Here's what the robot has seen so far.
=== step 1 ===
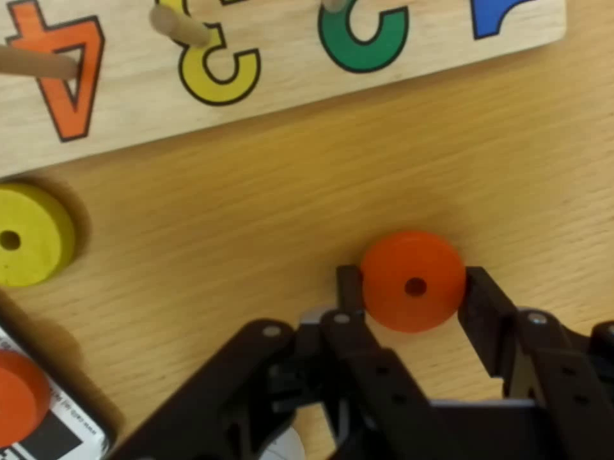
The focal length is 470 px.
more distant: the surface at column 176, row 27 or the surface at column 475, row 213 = The surface at column 475, row 213.
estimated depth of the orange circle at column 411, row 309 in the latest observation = 0.159 m.
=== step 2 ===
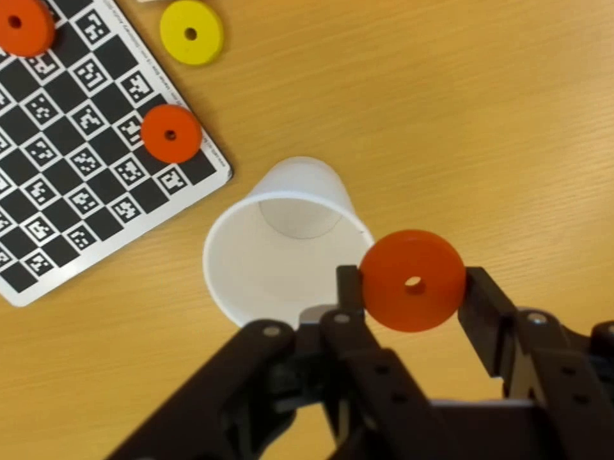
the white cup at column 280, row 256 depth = 0.318 m.
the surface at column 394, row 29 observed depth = 0.285 m.
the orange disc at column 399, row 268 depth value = 0.160 m.
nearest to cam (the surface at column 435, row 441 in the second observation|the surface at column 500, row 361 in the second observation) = The surface at column 435, row 441 in the second observation.
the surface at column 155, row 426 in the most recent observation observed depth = 0.088 m.
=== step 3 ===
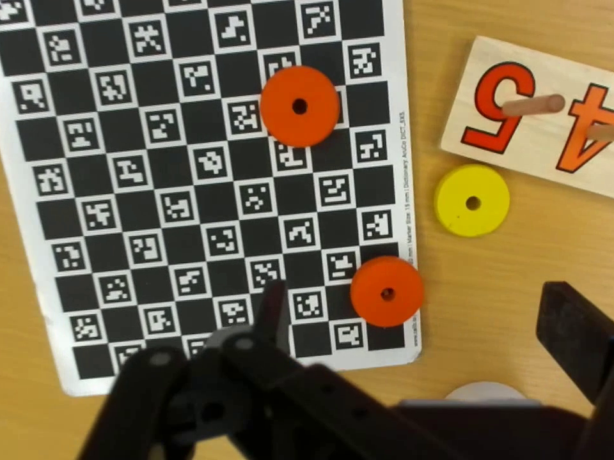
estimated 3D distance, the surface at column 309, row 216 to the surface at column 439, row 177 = 0.069 m.
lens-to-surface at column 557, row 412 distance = 0.092 m.
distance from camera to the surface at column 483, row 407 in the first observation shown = 0.094 m.
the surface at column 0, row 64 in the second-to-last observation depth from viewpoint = 0.294 m.
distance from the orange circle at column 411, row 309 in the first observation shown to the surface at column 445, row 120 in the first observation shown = 0.066 m.
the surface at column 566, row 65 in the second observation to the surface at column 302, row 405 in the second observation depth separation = 0.167 m.
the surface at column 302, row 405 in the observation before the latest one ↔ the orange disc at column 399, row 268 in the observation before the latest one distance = 0.060 m.
